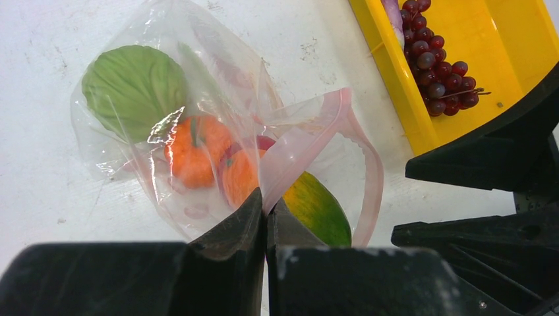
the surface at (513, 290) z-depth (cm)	15.2
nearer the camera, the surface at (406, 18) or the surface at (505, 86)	surface at (406, 18)
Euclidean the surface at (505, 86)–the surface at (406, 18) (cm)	20.7
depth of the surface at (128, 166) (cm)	33.3
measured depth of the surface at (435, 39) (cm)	36.9
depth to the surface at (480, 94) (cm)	41.1
